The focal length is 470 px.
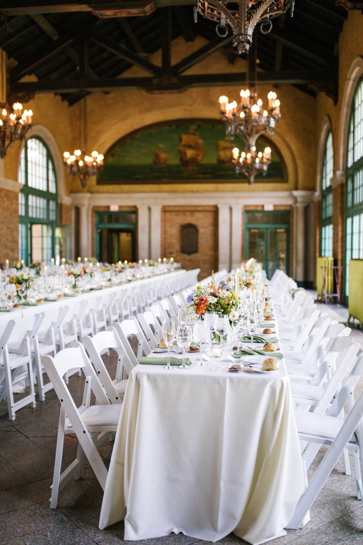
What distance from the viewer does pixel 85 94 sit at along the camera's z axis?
16516 mm

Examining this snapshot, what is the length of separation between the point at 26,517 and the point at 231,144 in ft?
56.4

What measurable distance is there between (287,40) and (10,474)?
42.4 ft

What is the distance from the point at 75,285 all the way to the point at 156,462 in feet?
20.0

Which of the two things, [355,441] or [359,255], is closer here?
[355,441]

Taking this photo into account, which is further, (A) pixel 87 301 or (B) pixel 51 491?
(A) pixel 87 301

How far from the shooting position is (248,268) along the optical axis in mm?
10180

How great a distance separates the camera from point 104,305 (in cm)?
730

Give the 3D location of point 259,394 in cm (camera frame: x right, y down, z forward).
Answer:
(42, 65, 254)

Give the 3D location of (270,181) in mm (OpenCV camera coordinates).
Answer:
(3394, -3500, 18188)

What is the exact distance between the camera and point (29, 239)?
612 inches

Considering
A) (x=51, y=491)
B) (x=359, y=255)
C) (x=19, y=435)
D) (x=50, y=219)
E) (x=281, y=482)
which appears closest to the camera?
(x=281, y=482)

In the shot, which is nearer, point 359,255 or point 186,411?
point 186,411

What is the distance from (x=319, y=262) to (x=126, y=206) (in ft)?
26.9

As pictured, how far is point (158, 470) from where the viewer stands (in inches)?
103

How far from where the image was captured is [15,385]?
503 cm

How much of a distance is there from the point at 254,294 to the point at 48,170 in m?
13.5

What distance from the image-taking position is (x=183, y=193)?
1838cm

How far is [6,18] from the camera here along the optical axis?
10719 mm

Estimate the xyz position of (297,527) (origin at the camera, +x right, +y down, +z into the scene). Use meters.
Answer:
(0.63, 1.39, 2.58)

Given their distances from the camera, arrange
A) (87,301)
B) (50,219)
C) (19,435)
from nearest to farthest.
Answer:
1. (19,435)
2. (87,301)
3. (50,219)

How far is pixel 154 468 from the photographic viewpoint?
8.52ft

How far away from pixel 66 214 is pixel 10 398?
48.6 ft
